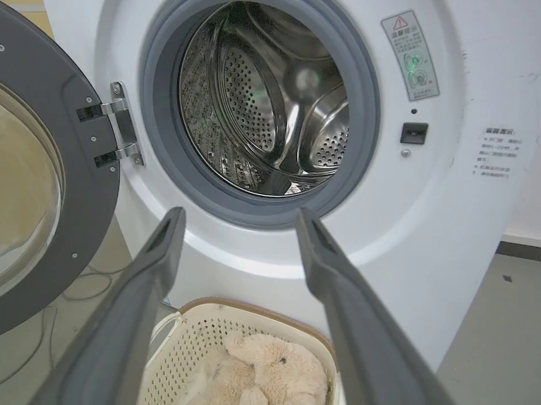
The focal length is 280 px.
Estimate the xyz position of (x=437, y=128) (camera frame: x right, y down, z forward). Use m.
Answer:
(0.162, -0.073, 0.289)

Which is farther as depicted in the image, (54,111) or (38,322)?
(38,322)

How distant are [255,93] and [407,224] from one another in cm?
50.1

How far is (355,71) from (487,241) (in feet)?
0.733

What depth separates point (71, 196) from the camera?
1.247ft

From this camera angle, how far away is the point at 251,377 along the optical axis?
0.433m

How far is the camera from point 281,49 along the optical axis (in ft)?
2.095

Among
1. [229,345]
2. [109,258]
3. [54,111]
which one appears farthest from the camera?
[109,258]

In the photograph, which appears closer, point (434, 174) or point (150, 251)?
point (150, 251)

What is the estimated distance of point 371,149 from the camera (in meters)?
0.322

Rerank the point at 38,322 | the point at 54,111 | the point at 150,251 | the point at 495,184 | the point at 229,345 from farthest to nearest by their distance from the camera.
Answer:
the point at 38,322 > the point at 229,345 > the point at 54,111 > the point at 495,184 > the point at 150,251

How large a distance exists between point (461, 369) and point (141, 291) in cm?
70.2

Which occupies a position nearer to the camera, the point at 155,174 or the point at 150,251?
the point at 150,251

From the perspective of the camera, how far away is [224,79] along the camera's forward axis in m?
0.669

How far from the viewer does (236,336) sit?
47.2cm

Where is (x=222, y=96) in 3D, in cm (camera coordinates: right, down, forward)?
(-12.3, -27.2, 69.6)

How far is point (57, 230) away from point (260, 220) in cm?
30.8

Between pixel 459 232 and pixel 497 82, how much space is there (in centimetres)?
15.0

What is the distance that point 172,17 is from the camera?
317 mm

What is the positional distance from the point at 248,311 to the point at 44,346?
1.772 feet

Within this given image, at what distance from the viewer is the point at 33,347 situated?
59.3 centimetres

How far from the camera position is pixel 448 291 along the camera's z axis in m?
0.355

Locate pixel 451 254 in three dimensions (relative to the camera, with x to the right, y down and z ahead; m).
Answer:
(0.200, 0.058, 0.330)
